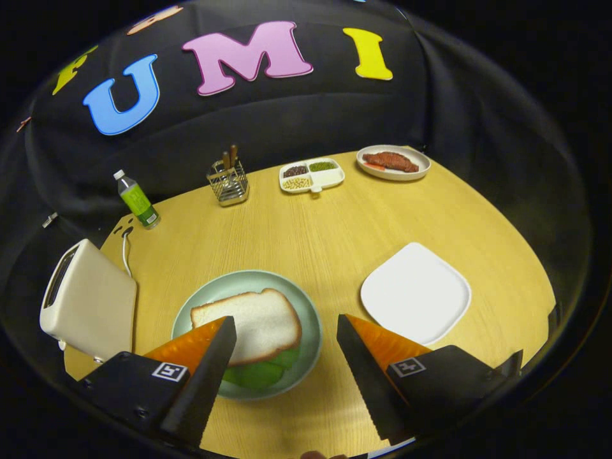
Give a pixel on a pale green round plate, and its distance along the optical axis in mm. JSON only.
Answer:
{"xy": [231, 287], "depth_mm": 287}

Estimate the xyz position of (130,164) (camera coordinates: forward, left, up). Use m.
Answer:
(0.517, 0.618, 0.280)

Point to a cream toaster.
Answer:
(88, 303)

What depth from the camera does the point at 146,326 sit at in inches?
9.96

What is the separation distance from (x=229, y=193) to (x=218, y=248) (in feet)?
0.562

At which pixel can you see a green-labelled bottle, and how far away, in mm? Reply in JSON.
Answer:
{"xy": [138, 199], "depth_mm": 435}

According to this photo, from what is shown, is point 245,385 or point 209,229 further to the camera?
point 209,229

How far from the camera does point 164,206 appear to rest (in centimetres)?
58.0

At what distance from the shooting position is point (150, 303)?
29.5 centimetres

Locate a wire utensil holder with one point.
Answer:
[229, 178]

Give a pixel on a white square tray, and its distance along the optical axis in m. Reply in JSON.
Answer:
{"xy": [415, 292], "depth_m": 0.250}

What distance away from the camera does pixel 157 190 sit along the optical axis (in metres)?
0.625

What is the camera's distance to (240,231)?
422mm

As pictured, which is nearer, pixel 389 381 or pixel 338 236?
pixel 389 381

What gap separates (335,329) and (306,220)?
244mm

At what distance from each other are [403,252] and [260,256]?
24.1cm

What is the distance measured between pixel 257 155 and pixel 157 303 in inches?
22.72

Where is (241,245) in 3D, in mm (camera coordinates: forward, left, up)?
(389, 123, -34)

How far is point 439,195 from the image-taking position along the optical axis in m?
0.405

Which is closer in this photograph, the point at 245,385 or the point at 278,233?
the point at 245,385

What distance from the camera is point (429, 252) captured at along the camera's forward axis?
0.292m

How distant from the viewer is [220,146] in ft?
1.939
